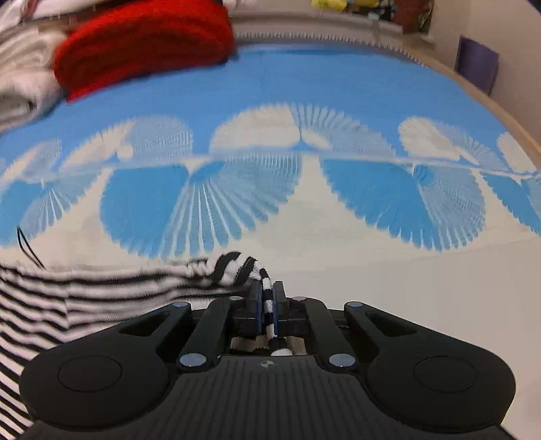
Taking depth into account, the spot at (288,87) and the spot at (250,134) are twenty-two centimetres apart.
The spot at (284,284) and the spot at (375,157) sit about twenty-three centimetres from each other.
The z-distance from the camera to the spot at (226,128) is thirty-seven centimetres.
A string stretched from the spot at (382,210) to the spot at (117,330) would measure twenty-seven centimetres.
